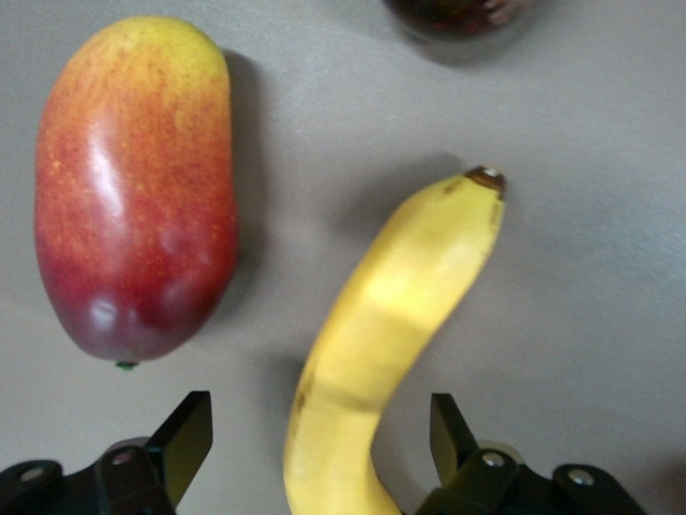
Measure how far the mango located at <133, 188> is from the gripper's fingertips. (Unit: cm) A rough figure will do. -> 11 centimeters, roughly.
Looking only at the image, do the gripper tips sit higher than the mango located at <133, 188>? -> No.
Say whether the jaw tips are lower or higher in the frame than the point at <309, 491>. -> The jaw tips are higher in the frame.
